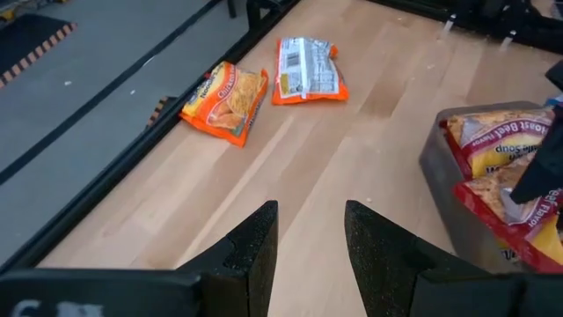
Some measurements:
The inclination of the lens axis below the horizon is 58 degrees.
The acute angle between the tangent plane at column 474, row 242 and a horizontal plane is 90 degrees.
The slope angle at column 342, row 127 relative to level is 0 degrees.
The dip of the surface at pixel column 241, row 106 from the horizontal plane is 35 degrees.
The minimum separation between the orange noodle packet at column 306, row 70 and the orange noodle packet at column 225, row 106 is 0.4 inches.
